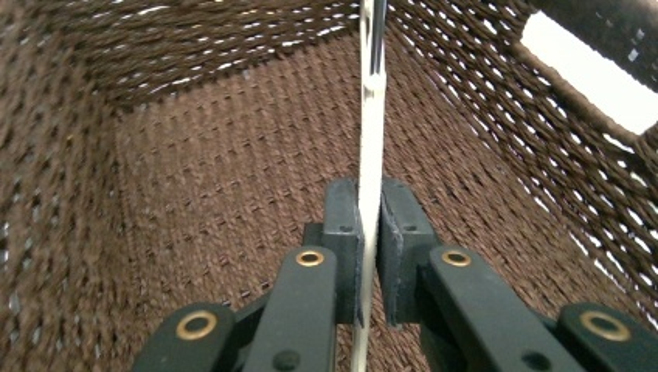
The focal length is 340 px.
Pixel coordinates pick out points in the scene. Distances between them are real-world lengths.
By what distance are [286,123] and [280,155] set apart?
3.0 cm

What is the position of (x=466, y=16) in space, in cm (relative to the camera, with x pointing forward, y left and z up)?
(22.4, -9.3, 11.4)

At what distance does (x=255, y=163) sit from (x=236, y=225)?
48 millimetres

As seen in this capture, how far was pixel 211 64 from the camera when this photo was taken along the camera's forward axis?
0.889 ft

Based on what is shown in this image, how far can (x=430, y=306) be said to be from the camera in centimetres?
7.1

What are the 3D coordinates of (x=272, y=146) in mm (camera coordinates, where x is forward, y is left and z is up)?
(247, 41, 28)

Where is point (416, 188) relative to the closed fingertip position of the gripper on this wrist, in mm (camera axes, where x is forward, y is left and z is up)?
(115, -49, 4)

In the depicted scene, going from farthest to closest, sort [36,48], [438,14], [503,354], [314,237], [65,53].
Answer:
1. [438,14]
2. [65,53]
3. [36,48]
4. [314,237]
5. [503,354]

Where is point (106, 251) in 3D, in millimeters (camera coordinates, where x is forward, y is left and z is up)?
(178, 118, -36)

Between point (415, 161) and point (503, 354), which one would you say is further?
point (415, 161)

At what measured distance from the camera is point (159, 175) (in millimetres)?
236

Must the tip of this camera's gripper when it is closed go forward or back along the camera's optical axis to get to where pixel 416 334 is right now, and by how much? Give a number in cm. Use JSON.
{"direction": "forward", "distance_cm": 7.1}

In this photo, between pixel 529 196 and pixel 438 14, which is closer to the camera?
pixel 529 196

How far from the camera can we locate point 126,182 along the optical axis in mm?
233

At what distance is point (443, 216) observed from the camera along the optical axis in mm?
216

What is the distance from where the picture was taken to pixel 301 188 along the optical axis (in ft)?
0.753

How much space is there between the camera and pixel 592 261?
0.198 m

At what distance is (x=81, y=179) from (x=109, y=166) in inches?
1.85

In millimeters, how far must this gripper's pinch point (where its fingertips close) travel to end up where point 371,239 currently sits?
24

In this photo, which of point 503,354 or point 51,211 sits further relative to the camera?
point 51,211

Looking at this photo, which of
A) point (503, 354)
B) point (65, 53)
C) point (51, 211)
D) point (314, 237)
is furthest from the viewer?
point (65, 53)

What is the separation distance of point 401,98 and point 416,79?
0.083 ft

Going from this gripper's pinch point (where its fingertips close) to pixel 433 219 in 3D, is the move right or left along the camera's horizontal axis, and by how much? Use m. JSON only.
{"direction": "right", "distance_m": 0.057}

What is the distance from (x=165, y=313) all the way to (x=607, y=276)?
10.07 inches

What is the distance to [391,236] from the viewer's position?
0.266 feet

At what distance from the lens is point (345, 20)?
0.295 meters

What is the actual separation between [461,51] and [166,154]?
22.6cm
